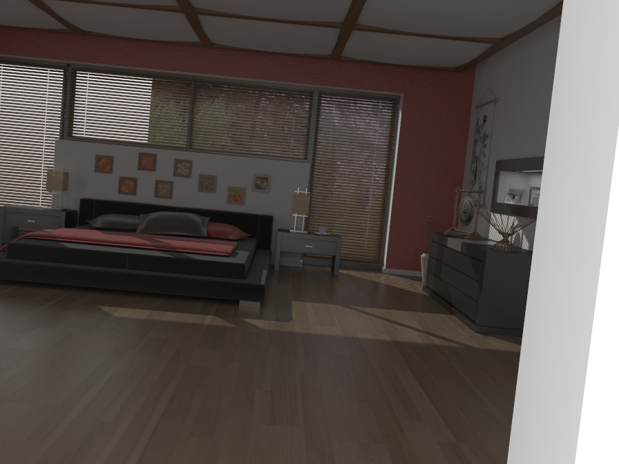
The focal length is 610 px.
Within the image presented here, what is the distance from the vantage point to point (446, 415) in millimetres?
2799

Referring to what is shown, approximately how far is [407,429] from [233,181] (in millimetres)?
4783

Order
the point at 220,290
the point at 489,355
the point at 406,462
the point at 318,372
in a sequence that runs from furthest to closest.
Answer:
the point at 220,290, the point at 489,355, the point at 318,372, the point at 406,462

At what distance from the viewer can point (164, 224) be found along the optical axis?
20.2ft

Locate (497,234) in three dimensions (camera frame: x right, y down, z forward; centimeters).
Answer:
(180, 2, 591)

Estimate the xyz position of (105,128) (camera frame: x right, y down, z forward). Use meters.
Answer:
(-2.40, -1.22, 7.12)

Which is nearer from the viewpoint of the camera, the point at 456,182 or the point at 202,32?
the point at 202,32

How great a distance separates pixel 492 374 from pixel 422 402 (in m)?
0.76

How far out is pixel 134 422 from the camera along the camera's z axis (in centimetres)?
237

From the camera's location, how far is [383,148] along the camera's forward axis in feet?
23.9

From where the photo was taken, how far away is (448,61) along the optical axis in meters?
6.30

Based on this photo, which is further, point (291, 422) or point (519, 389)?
point (291, 422)

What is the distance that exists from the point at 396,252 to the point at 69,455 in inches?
217

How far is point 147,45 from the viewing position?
6.90 metres

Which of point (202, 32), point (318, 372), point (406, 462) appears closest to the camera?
point (406, 462)

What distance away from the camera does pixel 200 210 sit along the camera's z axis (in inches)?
268

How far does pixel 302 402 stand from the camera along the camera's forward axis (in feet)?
9.11

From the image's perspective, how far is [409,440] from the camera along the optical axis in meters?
2.47

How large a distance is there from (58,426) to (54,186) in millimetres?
4861

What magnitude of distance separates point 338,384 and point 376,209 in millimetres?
4445

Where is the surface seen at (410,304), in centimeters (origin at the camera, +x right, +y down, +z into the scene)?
(88, 64, 540)

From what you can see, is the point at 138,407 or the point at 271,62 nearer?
the point at 138,407

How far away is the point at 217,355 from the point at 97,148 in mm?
4316
